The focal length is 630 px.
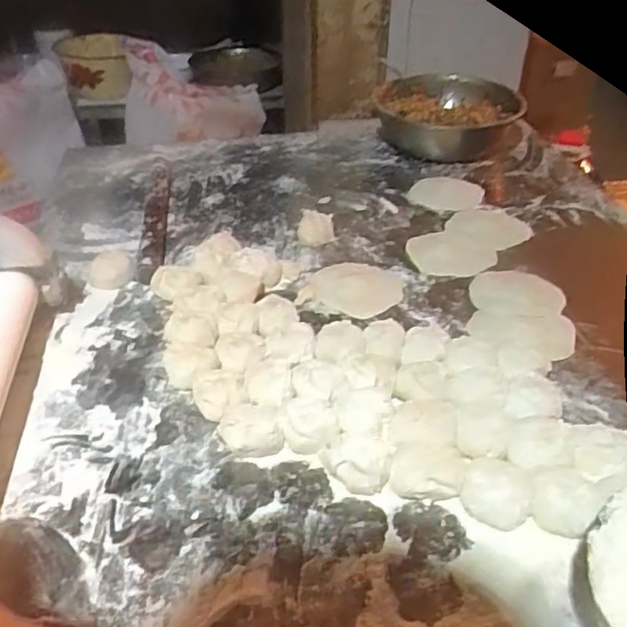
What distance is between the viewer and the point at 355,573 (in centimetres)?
44.9

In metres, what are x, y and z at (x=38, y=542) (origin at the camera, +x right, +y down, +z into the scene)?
(-0.208, 0.173, 0.472)

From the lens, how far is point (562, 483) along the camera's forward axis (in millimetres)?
483

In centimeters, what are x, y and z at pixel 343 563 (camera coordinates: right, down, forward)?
(2.2, 18.3, 45.7)

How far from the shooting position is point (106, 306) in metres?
0.699

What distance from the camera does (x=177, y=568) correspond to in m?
0.456

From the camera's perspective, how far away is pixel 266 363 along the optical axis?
59.0 cm

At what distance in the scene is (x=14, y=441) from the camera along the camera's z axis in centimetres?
55.0

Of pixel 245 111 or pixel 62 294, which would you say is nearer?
pixel 62 294

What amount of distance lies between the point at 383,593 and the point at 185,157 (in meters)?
0.756

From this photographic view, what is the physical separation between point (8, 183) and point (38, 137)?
121 mm

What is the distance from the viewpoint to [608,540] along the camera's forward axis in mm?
376

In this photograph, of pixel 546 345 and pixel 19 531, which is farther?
pixel 546 345

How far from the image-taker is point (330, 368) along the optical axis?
1.887ft

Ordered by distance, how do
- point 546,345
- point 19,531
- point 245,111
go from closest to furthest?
point 19,531, point 546,345, point 245,111

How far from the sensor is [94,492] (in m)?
0.505

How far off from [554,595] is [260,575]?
0.677 feet

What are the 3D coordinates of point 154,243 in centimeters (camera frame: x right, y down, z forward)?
(-18.9, -8.4, 74.5)

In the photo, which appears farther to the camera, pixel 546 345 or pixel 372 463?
pixel 546 345

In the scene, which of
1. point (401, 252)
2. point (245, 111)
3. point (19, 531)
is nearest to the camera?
point (19, 531)

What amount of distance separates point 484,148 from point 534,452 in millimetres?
583

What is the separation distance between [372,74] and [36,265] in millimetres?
1048

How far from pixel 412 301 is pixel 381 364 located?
0.464ft
